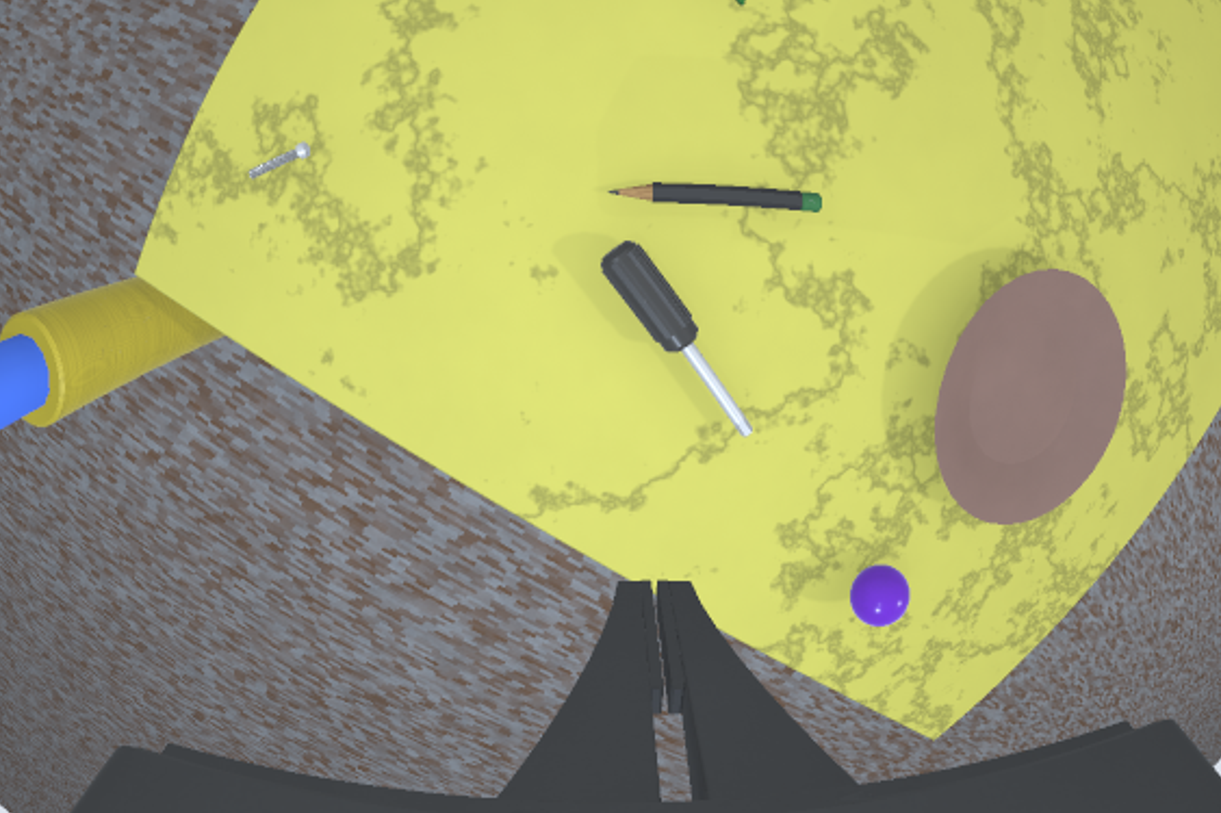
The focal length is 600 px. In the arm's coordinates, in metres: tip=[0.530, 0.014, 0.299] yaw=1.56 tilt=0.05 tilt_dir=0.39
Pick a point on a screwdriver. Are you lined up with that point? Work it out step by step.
Screwdriver: pixel (664, 317)
Where the gripper would land: (613, 341)
Gap right in the picture ≈ 0.026 m
Gap up in the picture ≈ 0.017 m
Picture right, in the arm's axes = (cos(yaw), sin(yaw)) = (cos(1.56), sin(1.56)) = (0.011, 1.000)
Picture up, in the arm's axes = (-sin(yaw), cos(yaw)) = (-1.000, 0.011)
Move = gap right · picture right + gap up · picture up = 0.026 · (0.011, 1.000) + 0.017 · (-1.000, 0.011) = (-0.017, 0.026) m
Goal = tip + move = (0.530, 0.014) + (-0.017, 0.026) = (0.513, 0.040) m
Length of the move = √((-0.017)² + 0.026²) = 0.031 m
Lined up (within 0.02 m)? 0.031 ≥ 0.02, so no
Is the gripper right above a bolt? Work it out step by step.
Bolt: pixel (283, 159)
Where the gripper would land: (613, 341)
Gap right in the picture ≈ -0.179 m
Gap up in the picture ≈ 0.115 m
Picture right, in the arm's axes = (cos(yaw), sin(yaw)) = (cos(1.56), sin(1.56)) = (0.011, 1.000)
Picture up, in the arm's axes = (-sin(yaw), cos(yaw)) = (-1.000, 0.011)
Move = gap right · picture right + gap up · picture up = -0.179 · (0.011, 1.000) + 0.115 · (-1.000, 0.011) = (-0.117, -0.178) m
Goal = tip + move = (0.530, 0.014) + (-0.117, -0.178) = (0.413, -0.164) m
Length of the move = √((-0.117)² + (-0.178)²) = 0.213 m
Lined up (within 0.02 m)? 0.213 ≥ 0.02, so no
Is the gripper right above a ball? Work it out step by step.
Ball: pixel (879, 595)
Where the gripper would land: (613, 341)
Gap right in the picture ≈ 0.175 m
Gap up in the picture ≈ -0.151 m
Picture right, in the arm's axes = (cos(yaw), sin(yaw)) = (cos(1.56), sin(1.56)) = (0.011, 1.000)
Picture up, in the arm's axes = (-sin(yaw), cos(yaw)) = (-1.000, 0.011)
Move = gap right · picture right + gap up · picture up = 0.175 · (0.011, 1.000) + (-0.151) · (-1.000, 0.011) = (0.153, 0.173) m
Goal = tip + move = (0.530, 0.014) + (0.153, 0.173) = (0.683, 0.187) m
Length of the move = √(0.153² + 0.173²) = 0.231 m
Lined up (within 0.02 m)? 0.231 ≥ 0.02, so no
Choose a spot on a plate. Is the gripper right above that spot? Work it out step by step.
Plate: pixel (1031, 397)
Where the gripper would land: (613, 341)
Gap right in the picture ≈ 0.286 m
Gap up in the picture ≈ -0.023 m
Picture right, in the arm's axes = (cos(yaw), sin(yaw)) = (cos(1.56), sin(1.56)) = (0.011, 1.000)
Picture up, in the arm's axes = (-sin(yaw), cos(yaw)) = (-1.000, 0.011)
Move = gap right · picture right + gap up · picture up = 0.286 · (0.011, 1.000) + (-0.023) · (-1.000, 0.011) = (0.026, 0.286) m
Goal = tip + move = (0.530, 0.014) + (0.026, 0.286) = (0.556, 0.300) m
Length of the move = √(0.026² + 0.286²) = 0.287 m
Lined up (within 0.02 m)? 0.287 ≥ 0.02, so no
